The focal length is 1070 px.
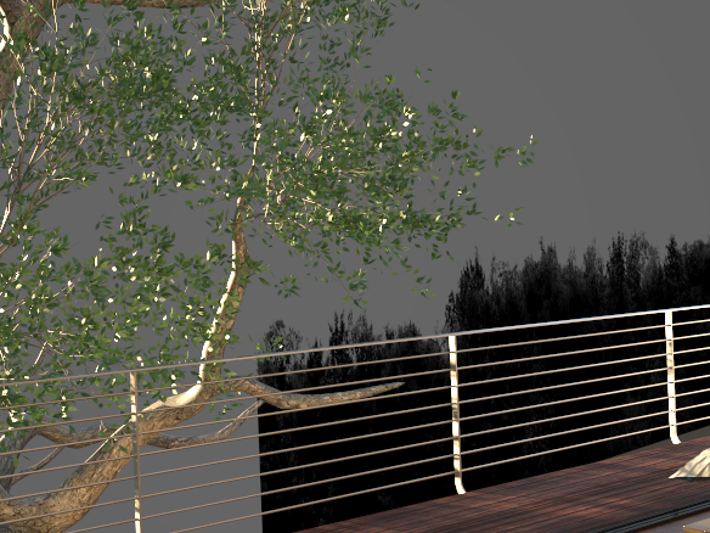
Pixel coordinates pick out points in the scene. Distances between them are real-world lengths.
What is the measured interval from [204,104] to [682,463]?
430cm

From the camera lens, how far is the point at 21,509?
10593 mm

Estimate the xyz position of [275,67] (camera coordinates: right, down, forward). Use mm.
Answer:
(-621, -1564, 8436)

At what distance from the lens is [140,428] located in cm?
1118

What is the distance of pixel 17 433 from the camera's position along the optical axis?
498 inches

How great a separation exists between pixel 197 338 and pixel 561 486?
328 cm

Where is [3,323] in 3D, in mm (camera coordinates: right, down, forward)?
(-1961, 313, 6111)

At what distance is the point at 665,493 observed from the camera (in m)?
4.98

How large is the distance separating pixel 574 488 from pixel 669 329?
1.47m

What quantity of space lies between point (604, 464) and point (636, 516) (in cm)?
107

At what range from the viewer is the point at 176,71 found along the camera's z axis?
8393 millimetres

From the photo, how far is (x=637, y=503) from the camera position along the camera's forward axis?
15.8 ft

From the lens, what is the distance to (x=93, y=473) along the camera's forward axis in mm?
11091

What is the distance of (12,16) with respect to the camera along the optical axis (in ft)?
37.1

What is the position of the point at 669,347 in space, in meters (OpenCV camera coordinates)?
(1.83, 0.47, 6.20)

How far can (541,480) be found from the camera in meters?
5.38
